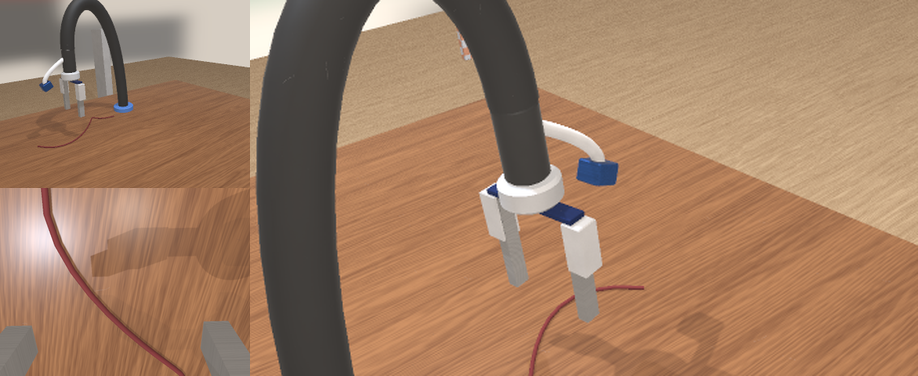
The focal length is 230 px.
**Give the depth of point column 115, row 277 relative to the camera. Report lengths in cm. Round it. Use a full sentence.**
From where the picture was taken, point column 115, row 277 is about 20 centimetres away.

**Give me the direct distance from point column 217, row 245 to point column 115, row 277. Report lengths in cm. Round it. Use a full sentence.**
The segment joining point column 217, row 245 and point column 115, row 277 has a length of 9 centimetres.

**Identify whichever of point column 217, row 245 and point column 2, row 323 lies farther from the camera. Use a full sentence.**
Of point column 217, row 245 and point column 2, row 323, the one farther from the camera is point column 2, row 323.

**What depth does the camera see point column 129, row 295 at in cm? Round it. Use a full sentence.**
The z-distance from the camera to point column 129, row 295 is 20 centimetres.

